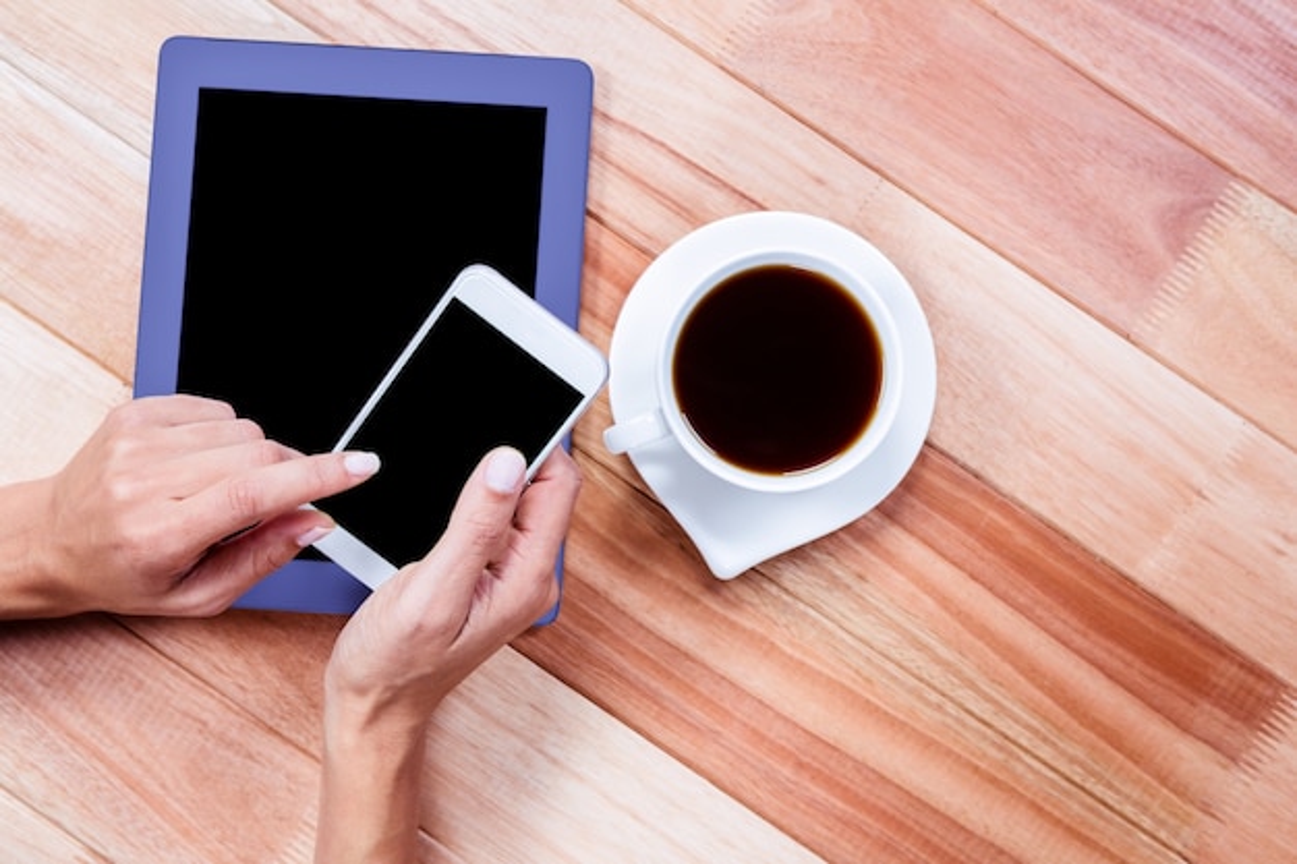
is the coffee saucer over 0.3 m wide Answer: no
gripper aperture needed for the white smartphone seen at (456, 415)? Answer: For the white smartphone seen at (456, 415), the width is 0.068 m.
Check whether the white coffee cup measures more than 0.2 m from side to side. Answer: no
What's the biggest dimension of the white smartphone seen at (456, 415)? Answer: Based on the photo, the length of the white smartphone seen at (456, 415) is estimated at 0.127 m.
